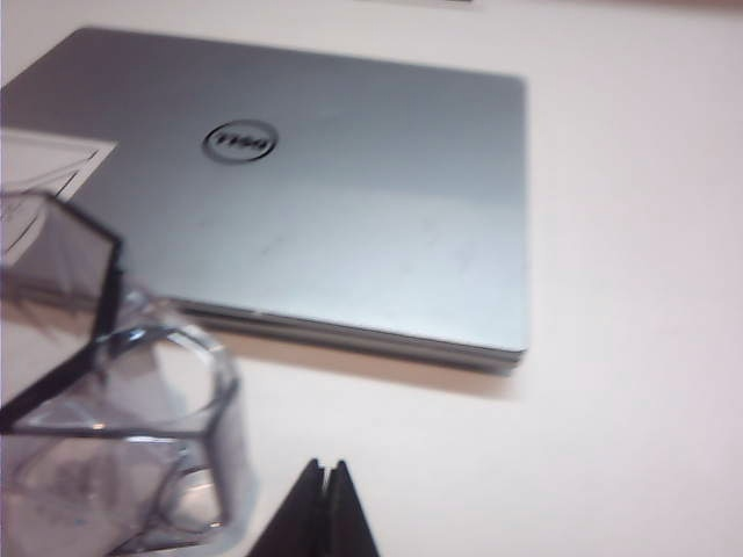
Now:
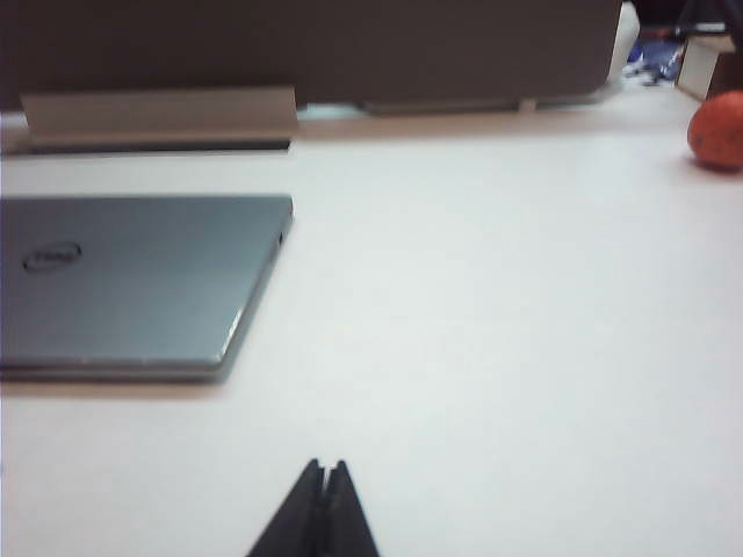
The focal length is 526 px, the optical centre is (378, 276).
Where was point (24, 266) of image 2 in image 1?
[206, 149]
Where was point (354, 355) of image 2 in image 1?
[679, 351]
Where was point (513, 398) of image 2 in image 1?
out of view
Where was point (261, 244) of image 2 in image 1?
[509, 159]
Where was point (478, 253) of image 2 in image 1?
out of view
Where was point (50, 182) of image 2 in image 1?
[177, 19]
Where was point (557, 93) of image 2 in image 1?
out of view
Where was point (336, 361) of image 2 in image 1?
[657, 357]
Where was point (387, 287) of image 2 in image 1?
[681, 243]
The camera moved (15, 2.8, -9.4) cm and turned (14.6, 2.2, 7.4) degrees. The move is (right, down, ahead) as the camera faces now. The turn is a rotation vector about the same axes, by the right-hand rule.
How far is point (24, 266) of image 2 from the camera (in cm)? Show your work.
In image 1: (206, 149)
Lens distortion: small
With the camera's turn undone = (206, 149) rotated by (-14.6, -2.2, -7.4) degrees = (181, 308)
Disparity in x = 181 - 24 = 157 px
Pixels from centre = 181 - 378 = -197 px
Depth = (focal length * move right - pixels from centre * move ahead) / disparity = (526 * 15 - (-197) * (-9.4)) / 157 = (7890 - 1851.8) / 157 = 6038.2 / 157 = 38.5 cm
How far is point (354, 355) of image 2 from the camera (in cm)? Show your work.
In image 1: (679, 351)
Lens distortion: small
With the camera's turn undone = (679, 351) rotated by (-14.6, -2.2, -7.4) degrees = (686, 451)
Disparity in x = 686 - 354 = 332 px
Pixels from centre = 686 - 378 = 308 px
Depth = (focal length * move right - pixels from centre * move ahead) / disparity = (526 * 15 - 308 * (-9.4)) / 332 = (7890 - (-2895.2)) / 332 = 10785.2 / 332 = 32.5 cm
